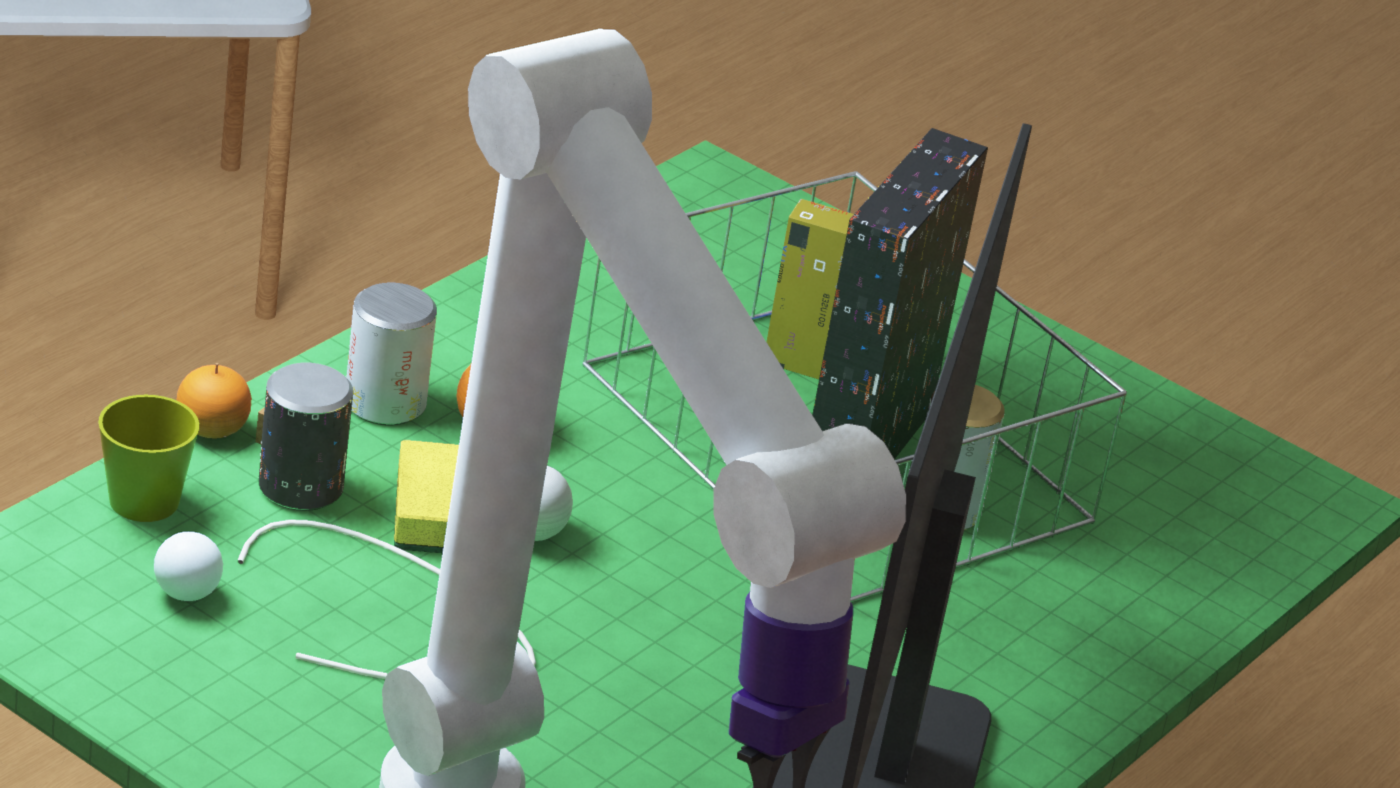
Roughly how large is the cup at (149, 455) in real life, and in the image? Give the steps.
Physical size: about 10.9 cm
Opposite edges: (149, 395), (149, 521)
Size in pixels = 521 - 395 = 126 px
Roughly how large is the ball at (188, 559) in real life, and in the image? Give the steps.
Physical size: about 5.6 cm
Opposite edges: (188, 532), (188, 600)
Size in pixels = 600 - 532 = 68 px
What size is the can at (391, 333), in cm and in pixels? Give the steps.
Physical size: about 12.7 cm
Opposite edges: (383, 424), (397, 283)
Size in pixels = sqrt((397 - 383)^2 + (424 - 283)^2) = 142 px
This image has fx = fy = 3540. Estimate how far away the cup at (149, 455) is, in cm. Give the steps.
Distance = focal length * physical size / size in pixels = 3540 * 10.9 / 126 = 306.2 cm
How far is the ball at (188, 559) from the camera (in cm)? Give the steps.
Distance = focal length * physical size / size in pixels = 3540 * 5.6 / 68 = 291.5 cm
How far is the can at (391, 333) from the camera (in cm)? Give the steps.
Distance = focal length * physical size / size in pixels = 3540 * 12.7 / 142 = 316.6 cm
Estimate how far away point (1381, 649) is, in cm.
448.0
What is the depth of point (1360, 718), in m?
4.356
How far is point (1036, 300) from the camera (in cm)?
506.0
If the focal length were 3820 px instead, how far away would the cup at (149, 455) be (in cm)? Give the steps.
Distance = focal length * physical size / size in pixels = 3820 * 10.9 / 126 = 330.5 cm
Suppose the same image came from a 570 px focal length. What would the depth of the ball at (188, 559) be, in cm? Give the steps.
Distance = focal length * physical size / size in pixels = 570 * 5.6 / 68 = 46.9 cm
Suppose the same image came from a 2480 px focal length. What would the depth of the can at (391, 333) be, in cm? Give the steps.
Distance = focal length * physical size / size in pixels = 2480 * 12.7 / 142 = 221.8 cm
